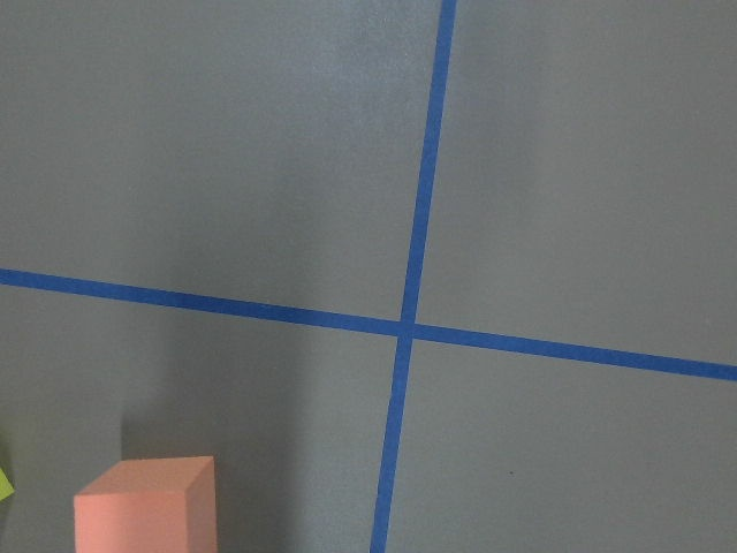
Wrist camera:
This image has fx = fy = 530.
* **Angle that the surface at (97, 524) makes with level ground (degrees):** 2
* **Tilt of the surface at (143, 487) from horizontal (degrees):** 88
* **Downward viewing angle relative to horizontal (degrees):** 88
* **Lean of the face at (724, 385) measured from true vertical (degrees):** 90
